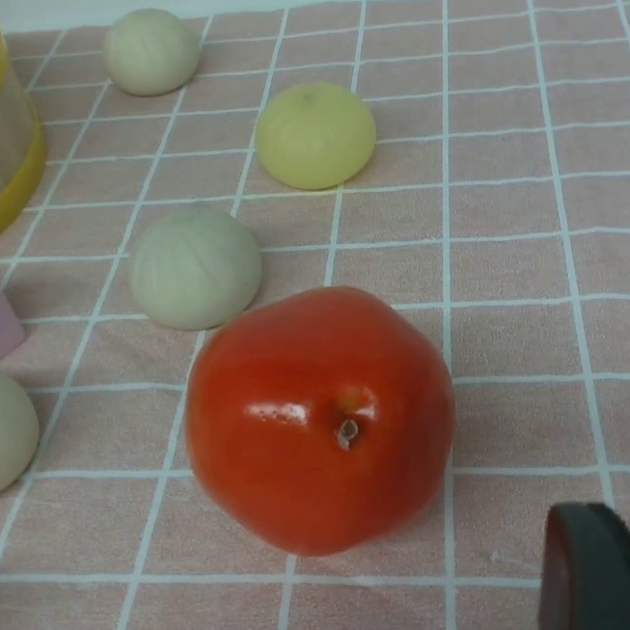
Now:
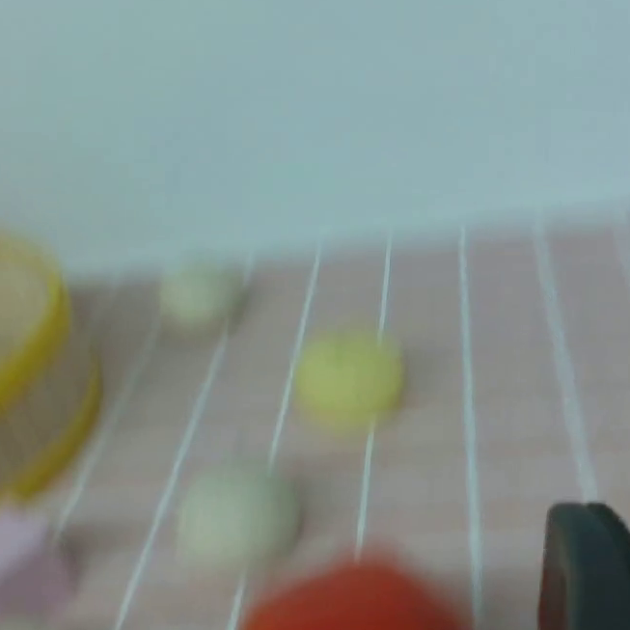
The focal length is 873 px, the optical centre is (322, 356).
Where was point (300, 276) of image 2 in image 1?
[264, 31]
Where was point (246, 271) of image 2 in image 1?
[204, 24]
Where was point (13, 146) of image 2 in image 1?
out of view
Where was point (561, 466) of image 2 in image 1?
[542, 236]
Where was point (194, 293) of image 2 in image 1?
[146, 42]
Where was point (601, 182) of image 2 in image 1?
out of view
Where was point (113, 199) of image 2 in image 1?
out of view
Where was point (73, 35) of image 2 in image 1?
out of view
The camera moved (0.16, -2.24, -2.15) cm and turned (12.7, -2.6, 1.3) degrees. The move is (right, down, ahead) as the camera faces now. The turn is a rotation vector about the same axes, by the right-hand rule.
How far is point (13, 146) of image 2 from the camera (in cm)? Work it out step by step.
In image 1: out of view, so can't triangulate
Depth by eye: about 58.4 cm
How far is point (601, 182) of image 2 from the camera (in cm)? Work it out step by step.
In image 1: out of view, so can't triangulate
Depth by eye: about 56.2 cm
